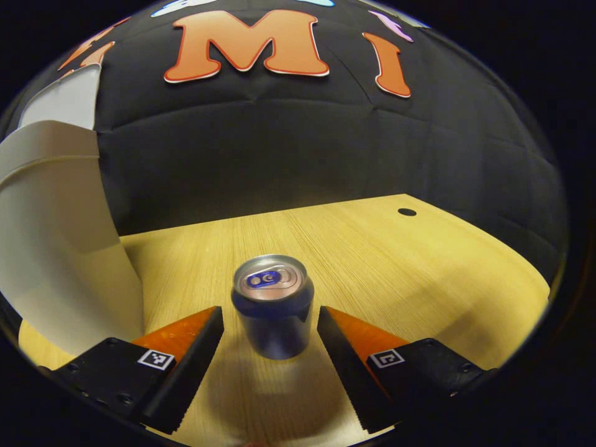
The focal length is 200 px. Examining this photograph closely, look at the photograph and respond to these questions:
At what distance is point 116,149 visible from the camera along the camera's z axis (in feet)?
0.942

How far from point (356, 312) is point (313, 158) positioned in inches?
16.10

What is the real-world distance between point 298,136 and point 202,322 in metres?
0.463

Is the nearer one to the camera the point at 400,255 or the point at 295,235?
the point at 400,255

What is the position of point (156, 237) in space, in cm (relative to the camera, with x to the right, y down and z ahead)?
(-36.4, 4.1, 42.0)

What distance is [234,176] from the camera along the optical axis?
0.445m

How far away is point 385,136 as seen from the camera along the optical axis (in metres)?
0.508

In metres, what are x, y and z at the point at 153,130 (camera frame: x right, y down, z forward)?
(-0.306, -0.241, 0.305)

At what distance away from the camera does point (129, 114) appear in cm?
25.5

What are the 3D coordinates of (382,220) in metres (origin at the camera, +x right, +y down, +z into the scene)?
(0.224, -0.009, 0.489)

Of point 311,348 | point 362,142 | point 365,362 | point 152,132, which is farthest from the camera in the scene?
point 362,142

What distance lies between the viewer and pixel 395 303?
0.247 metres

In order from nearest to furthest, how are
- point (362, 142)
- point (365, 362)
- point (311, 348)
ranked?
point (365, 362)
point (311, 348)
point (362, 142)

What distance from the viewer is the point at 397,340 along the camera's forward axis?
8.6cm

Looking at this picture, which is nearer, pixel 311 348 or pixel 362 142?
pixel 311 348

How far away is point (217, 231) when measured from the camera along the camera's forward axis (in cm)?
45.5

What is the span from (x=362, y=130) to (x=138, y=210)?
0.648m

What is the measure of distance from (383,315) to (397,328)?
0.032 m

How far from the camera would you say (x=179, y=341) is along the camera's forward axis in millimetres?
77

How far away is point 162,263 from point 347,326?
378mm

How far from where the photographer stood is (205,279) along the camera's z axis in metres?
0.302

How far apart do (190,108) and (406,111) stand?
0.623 metres

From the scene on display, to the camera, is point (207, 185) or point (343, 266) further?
point (207, 185)
